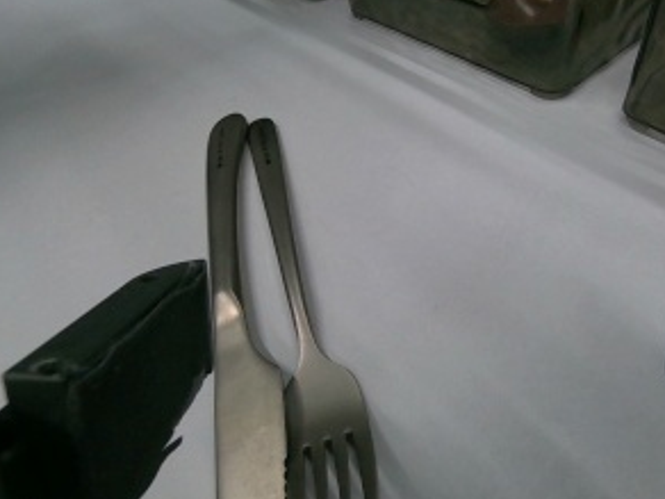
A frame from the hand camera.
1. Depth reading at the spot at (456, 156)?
20 cm.
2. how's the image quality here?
It's dim and a bit soft, with low contrast and some noise.
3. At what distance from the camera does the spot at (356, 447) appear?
13 cm.
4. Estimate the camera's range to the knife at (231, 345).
16 cm.
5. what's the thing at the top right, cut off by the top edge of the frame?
It looks like a clear, dark-tinted container with rounded corners.
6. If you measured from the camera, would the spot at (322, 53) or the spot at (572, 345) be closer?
The spot at (572, 345).
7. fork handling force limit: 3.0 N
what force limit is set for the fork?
3.0 N
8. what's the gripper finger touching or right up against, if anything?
the knife, or very nearly
